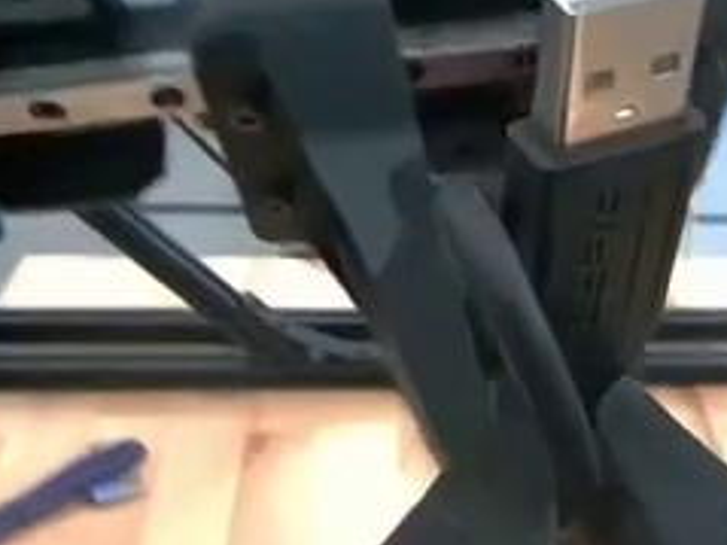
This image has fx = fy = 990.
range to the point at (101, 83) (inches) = 6.5
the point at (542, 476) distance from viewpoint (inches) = 3.1
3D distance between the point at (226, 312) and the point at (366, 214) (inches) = 20.0
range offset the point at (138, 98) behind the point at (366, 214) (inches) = 1.1
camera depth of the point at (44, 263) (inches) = 31.3
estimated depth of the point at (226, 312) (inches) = 25.1
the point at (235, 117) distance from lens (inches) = 6.0
